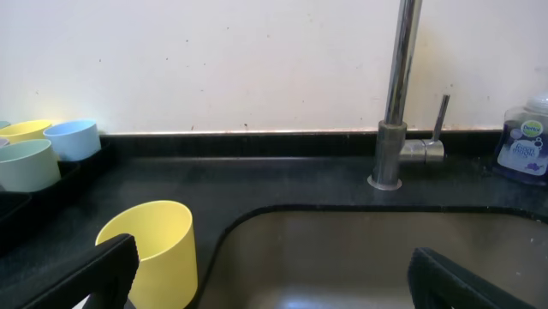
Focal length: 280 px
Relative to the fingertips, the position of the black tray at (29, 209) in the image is higher.
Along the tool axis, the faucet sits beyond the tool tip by 29.0 centimeters.
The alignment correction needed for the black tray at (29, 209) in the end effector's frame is 31.7 centimeters left and 15.3 centimeters down.
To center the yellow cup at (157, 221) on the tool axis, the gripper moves 11.5 centimeters left and 10.8 centimeters down.
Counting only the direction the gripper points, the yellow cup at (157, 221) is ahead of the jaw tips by 13.8 centimeters.
